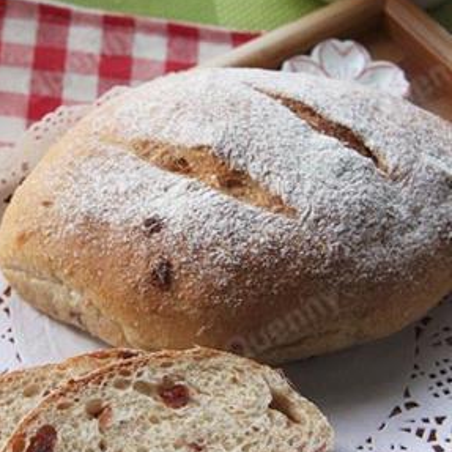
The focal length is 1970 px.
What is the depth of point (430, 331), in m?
0.670
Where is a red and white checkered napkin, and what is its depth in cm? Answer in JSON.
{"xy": [46, 66], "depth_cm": 77.9}
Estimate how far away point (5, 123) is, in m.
0.759
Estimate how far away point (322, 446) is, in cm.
61.3
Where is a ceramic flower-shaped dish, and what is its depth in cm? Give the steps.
Location: (350, 66)
Edge pixels: (288, 59), (407, 79)
Span in pixels = √((407 − 288)² + (79 − 59)²) = 121 px
Physical span ≈ 4.6 cm
Depth = focal length × physical span ÷ span in pixels = 1970 × 4.6 ÷ 121 = 74.9 cm
